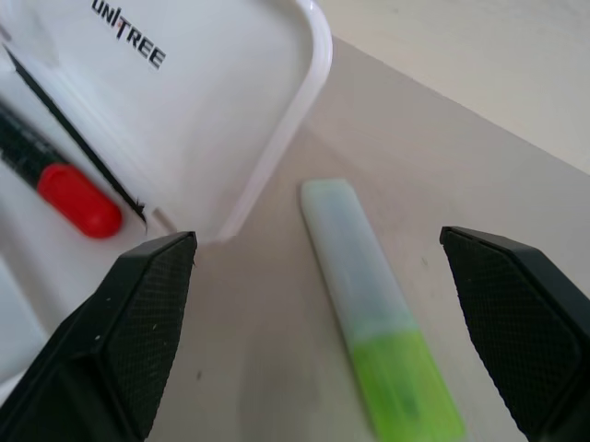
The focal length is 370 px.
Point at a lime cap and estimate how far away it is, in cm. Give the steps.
Position in the image: (406, 385)
Edges: (367, 409), (442, 379)
Apparent span = sqrt((442 - 367)^2 + (409 - 379)^2) = 81 px
Real span: about 2.7 cm
Depth = focal length * real span / apparent span = 370 * 2.7 / 81 = 12.3 cm
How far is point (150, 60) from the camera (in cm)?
14.2
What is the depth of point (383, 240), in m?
0.159
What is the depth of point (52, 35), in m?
0.178
